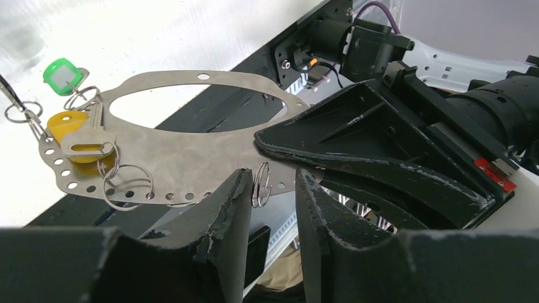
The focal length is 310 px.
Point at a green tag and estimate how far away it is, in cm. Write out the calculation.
Pixel: (62, 76)
Edges: (52, 87), (74, 65)
Size in pixels = √((74 − 52)² + (87 − 65)²) = 31 px
Real size ≈ 2.3 cm
Depth = focal length × real size / size in pixels = 310 × 2.3 / 31 = 23.0 cm
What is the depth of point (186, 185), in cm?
17.1
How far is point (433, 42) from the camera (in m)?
0.70
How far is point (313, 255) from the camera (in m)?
0.08
